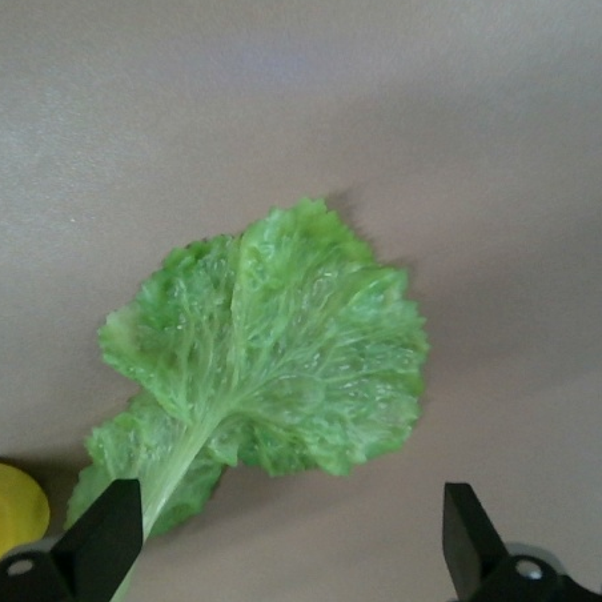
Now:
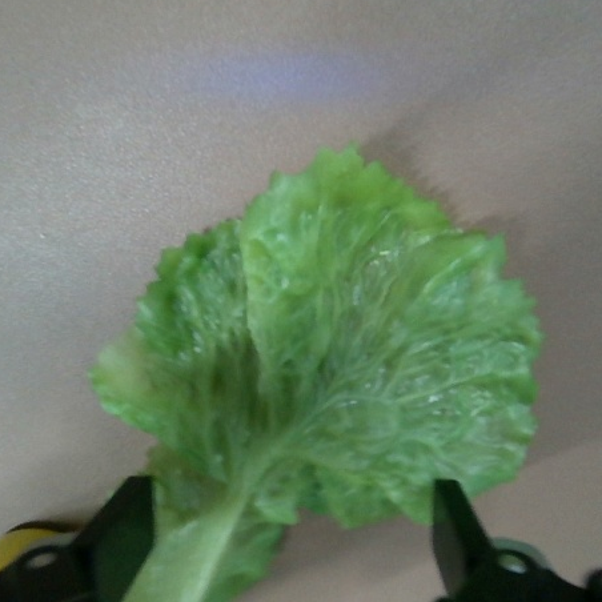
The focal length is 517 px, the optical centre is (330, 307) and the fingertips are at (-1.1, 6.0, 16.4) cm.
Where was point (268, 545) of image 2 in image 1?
[208, 485]
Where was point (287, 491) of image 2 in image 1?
[232, 441]
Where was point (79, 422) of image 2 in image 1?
[61, 374]
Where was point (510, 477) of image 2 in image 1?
[398, 448]
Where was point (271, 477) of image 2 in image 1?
[222, 428]
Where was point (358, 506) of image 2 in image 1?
[282, 460]
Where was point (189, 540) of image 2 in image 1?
[155, 468]
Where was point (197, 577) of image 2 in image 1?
[160, 497]
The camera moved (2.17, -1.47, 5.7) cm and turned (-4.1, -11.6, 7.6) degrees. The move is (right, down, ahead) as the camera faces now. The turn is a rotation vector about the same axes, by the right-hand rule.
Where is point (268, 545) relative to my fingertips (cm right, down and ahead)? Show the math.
Same point in image 1: (208, 485)
Lens distortion: small
Corrected for the turn = (208, 485) rotated by (4.1, 11.6, -7.6) degrees = (337, 448)
Parallax in y = 448 - 545 = -97 px
Pixels from centre = 448 - 307 = 141 px
Depth = (focal length * move down - pixels from centre * move ahead) / parallax = (517 * (-1.47) - 141 * 5.7) / (-97) = (-759.99 - 803.7) / (-97) = -1563.69 / (-97) = 16.1 cm
Right of the camera = (x - centre x) * depth / focal length = (268 - 330) * 16.1 / 517 = -1.9 cm
Down from the camera = (y - centre y) * depth / focal length = (545 - 307) * 16.1 / 517 = 7.4 cm
From the fingertips = (right, down, depth) - fingertips = (-1.9, 7.4, 16.1) - (-1.1, 6.0, 16.4) = (-0.8, 1.4, -0.3) cm
Is that point where the fingertips would close? maybe
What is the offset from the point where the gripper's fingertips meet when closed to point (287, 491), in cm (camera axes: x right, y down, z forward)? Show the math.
Same point in image 1: (232, 441)
Lens distortion: small
Corrected for the turn = (232, 441) rotated by (4.1, 11.6, -7.6) degrees = (354, 405)
Parallax in y = 405 - 491 = -86 px
Pixels from centre = 405 - 307 = 98 px
Depth = (focal length * move down - pixels from centre * move ahead) / parallax = (517 * (-1.47) - 98 * 5.7) / (-86) = (-759.99 - 558.6) / (-86) = -1318.59 / (-86) = 15.3 cm
Right of the camera = (x - centre x) * depth / focal length = (287 - 330) * 15.3 / 517 = -1.3 cm
Down from the camera = (y - centre y) * depth / focal length = (491 - 307) * 15.3 / 517 = 5.4 cm
From the fingertips = (right, down, depth) - fingertips = (-1.3, 5.4, 15.3) - (-1.1, 6.0, 16.4) = (-0.2, -0.6, -1.1) cm
Is that point where the fingertips would close? yes
